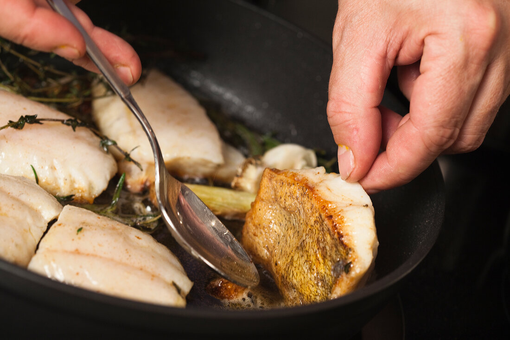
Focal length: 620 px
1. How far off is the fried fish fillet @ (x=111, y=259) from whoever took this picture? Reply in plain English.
The camera is 0.288 m from the fried fish fillet @ (x=111, y=259).
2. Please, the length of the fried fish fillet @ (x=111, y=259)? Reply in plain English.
Approximately 0.072 m.
